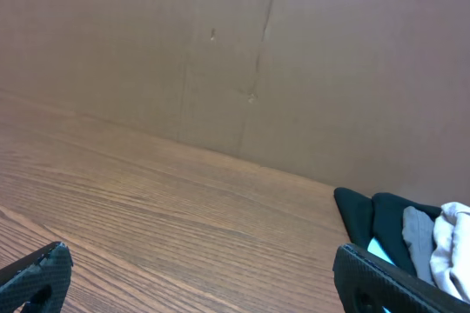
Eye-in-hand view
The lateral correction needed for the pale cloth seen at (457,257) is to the right.
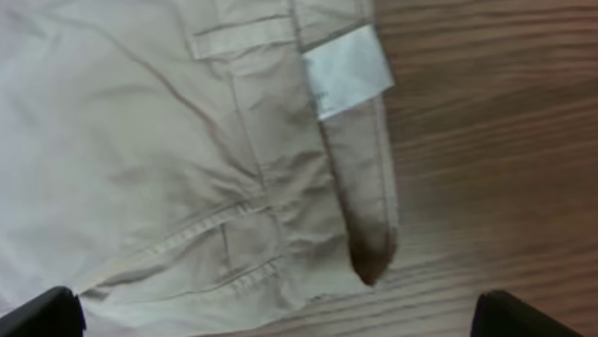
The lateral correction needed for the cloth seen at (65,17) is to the left.
